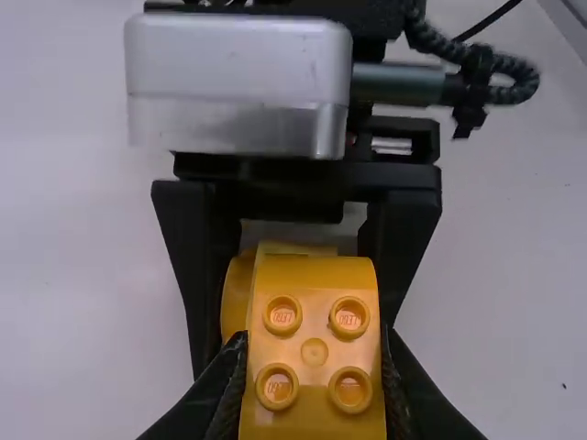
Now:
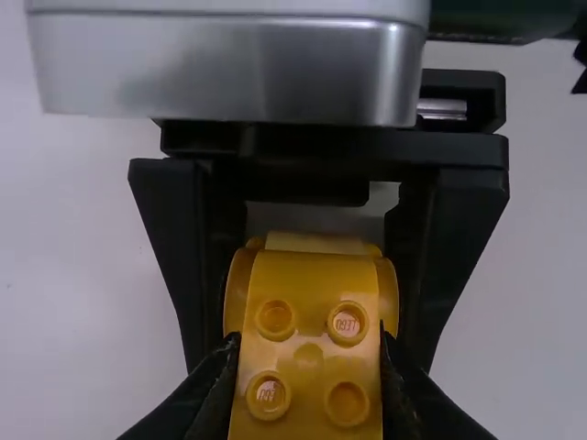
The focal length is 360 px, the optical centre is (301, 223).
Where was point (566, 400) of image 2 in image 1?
[508, 366]
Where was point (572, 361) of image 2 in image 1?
[513, 336]
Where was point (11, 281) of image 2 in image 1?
[53, 282]
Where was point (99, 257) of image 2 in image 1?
[126, 262]
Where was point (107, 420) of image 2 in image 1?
[133, 388]
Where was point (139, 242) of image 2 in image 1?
[159, 250]
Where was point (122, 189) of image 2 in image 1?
[144, 209]
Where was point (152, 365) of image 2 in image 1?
[170, 345]
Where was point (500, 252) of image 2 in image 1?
[454, 253]
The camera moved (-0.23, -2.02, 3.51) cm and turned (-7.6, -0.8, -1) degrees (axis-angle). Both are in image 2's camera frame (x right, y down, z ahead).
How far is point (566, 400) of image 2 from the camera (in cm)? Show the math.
Match in image 1: (508, 366)
Lens distortion: small
With the camera's turn undone = (508, 366) rotated by (7.6, 0.8, 1) degrees = (504, 318)
Disparity in y = 318 - 400 = -82 px
Pixels from centre = 318 - 223 = 95 px
Depth = (focal length * move down - pixels from centre * move ahead) / disparity = (360 * (-2.02) - 95 * 3.51) / (-82) = (-727.2 - 333.45) / (-82) = -1060.65 / (-82) = 12.9 cm
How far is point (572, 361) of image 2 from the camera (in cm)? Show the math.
Match in image 1: (513, 336)
Lens distortion: small
With the camera's turn undone = (513, 336) rotated by (7.6, 0.8, 1) degrees = (511, 290)
Disparity in y = 290 - 361 = -71 px
Pixels from centre = 290 - 223 = 67 px
Depth = (focal length * move down - pixels from centre * move ahead) / disparity = (360 * (-2.02) - 67 * 3.51) / (-71) = (-727.2 - 235.17) / (-71) = -962.37 / (-71) = 13.6 cm
